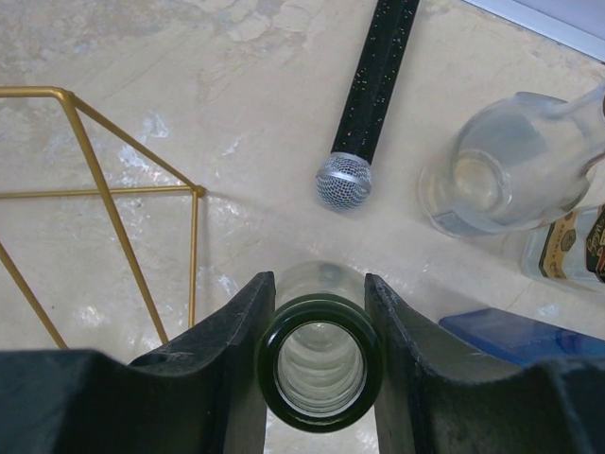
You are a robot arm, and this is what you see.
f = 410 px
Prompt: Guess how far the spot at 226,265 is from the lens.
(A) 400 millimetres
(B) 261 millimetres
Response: A

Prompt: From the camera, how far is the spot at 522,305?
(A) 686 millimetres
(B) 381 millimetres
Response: B

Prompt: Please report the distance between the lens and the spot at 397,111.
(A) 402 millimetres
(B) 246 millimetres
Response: A

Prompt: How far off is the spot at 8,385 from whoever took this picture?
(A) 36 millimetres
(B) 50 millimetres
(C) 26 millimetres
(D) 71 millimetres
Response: A

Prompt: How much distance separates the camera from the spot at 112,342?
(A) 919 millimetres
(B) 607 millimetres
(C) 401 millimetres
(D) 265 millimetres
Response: C

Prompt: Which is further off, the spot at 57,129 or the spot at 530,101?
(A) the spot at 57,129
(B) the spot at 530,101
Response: A

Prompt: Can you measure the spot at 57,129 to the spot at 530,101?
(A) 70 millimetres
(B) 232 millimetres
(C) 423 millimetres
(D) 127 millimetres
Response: C

